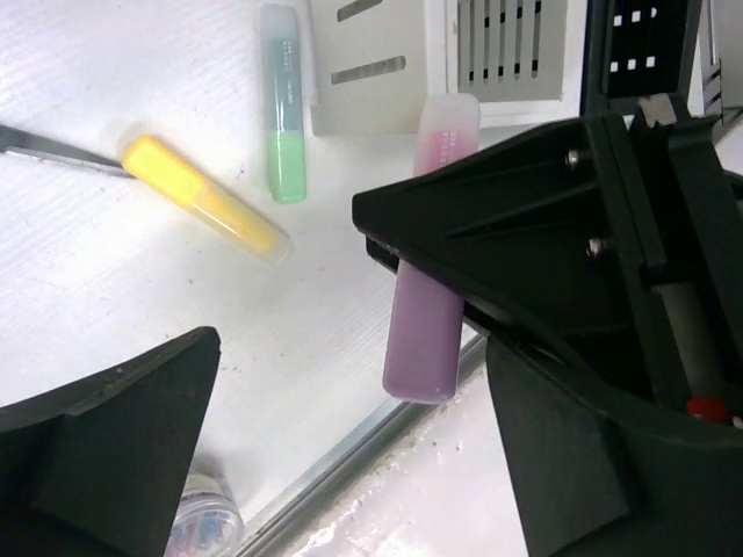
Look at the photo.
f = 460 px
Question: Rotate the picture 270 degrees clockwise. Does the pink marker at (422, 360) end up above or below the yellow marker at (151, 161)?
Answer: above

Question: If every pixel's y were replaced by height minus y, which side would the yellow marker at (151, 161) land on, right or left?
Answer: left

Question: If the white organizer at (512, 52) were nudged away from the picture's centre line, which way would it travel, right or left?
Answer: right

